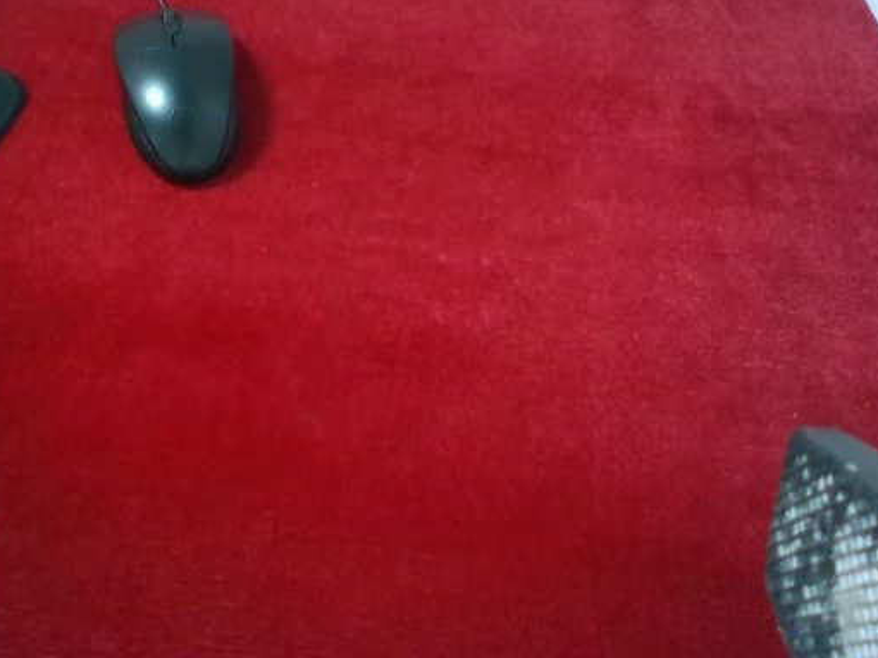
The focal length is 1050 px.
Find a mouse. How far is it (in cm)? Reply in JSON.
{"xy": [176, 55], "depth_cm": 48.6}
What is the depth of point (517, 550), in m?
0.374
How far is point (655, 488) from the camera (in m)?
0.391
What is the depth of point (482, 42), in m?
0.559
